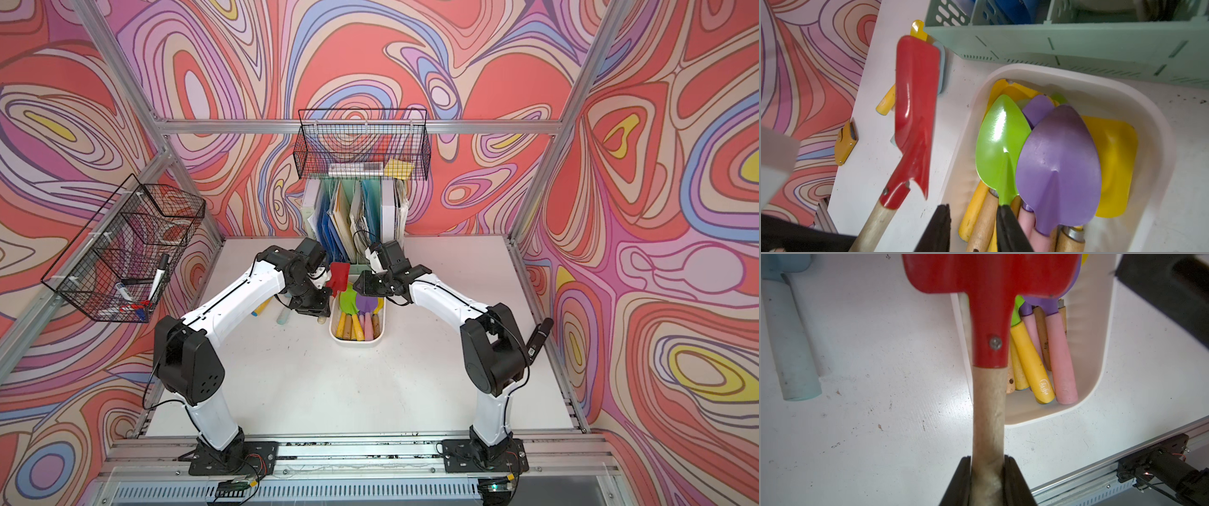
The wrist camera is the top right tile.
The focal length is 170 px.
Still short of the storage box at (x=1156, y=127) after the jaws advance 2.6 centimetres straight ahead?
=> Yes.
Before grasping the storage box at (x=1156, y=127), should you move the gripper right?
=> Yes.
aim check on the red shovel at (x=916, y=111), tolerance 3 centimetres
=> No.
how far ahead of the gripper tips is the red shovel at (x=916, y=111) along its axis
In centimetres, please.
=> 4.8 centimetres.
